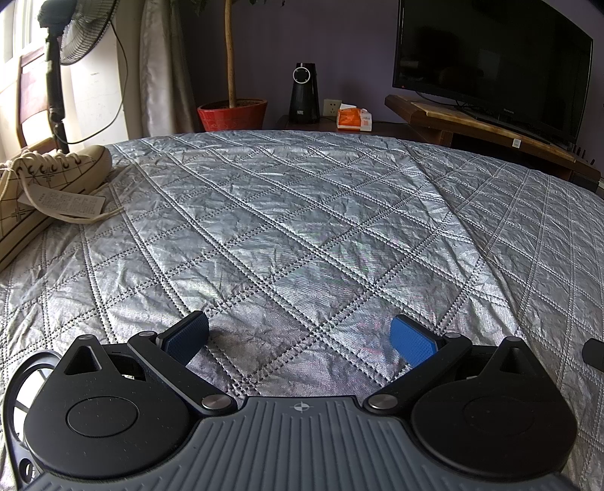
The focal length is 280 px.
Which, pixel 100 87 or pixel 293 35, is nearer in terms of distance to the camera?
pixel 100 87

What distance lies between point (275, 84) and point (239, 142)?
0.941m

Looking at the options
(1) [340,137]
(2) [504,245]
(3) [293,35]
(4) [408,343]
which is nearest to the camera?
(4) [408,343]

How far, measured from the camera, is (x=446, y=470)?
36 millimetres

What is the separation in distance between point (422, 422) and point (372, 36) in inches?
56.05

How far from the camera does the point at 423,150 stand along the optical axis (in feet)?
1.371

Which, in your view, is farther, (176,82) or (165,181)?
(176,82)

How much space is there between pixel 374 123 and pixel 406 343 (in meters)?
1.177

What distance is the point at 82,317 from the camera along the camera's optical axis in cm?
15.0

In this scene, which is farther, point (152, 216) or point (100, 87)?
point (100, 87)

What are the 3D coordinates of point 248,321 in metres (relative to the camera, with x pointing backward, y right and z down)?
(-0.160, -0.030, 0.040)

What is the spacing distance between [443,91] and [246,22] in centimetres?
90.3

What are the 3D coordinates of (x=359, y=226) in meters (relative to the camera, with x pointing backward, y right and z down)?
(-0.243, 0.051, -0.024)

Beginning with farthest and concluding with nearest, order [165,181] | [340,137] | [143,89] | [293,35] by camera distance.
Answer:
[293,35] → [143,89] → [340,137] → [165,181]

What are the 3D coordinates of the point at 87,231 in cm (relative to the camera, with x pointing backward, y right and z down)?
(-22.9, -21.9, -2.3)

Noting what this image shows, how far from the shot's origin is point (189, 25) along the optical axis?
0.882 meters

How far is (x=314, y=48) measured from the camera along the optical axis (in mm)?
1037

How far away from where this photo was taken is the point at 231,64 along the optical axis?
2.636ft

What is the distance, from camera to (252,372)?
13.5 cm

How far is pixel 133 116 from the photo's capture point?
0.858m

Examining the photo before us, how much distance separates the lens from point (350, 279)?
19.0 cm

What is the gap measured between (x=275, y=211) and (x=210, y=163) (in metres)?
0.159

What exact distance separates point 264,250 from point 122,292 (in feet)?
0.367
